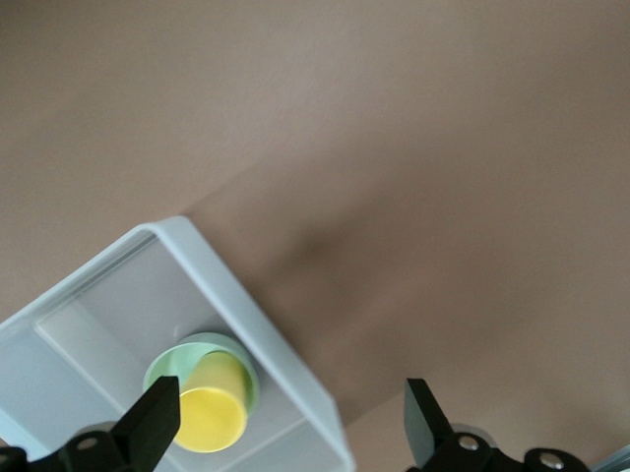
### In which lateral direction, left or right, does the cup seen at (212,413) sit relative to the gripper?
Left.

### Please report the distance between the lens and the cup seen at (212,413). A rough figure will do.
34 centimetres.

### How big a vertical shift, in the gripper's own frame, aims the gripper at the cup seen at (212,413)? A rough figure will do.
11 centimetres down.

